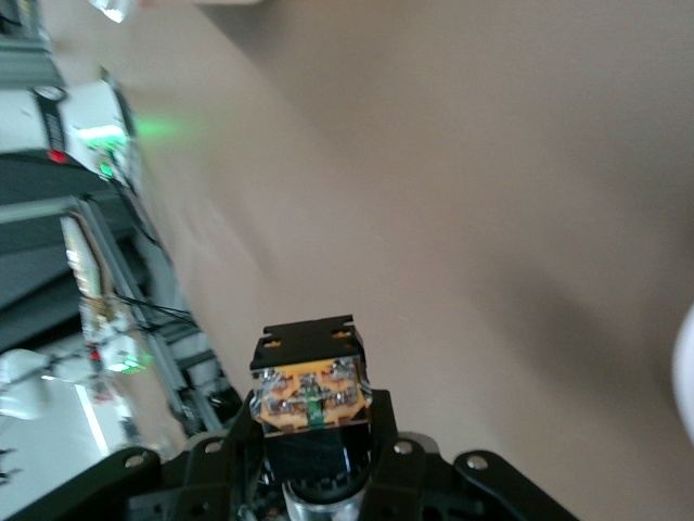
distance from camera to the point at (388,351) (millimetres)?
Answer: 418
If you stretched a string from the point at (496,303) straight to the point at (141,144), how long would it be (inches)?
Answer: 31.7
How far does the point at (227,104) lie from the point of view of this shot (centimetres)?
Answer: 53.4
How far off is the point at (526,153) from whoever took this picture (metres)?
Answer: 0.263
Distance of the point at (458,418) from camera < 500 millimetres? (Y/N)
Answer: Y
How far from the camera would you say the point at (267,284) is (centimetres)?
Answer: 58.2
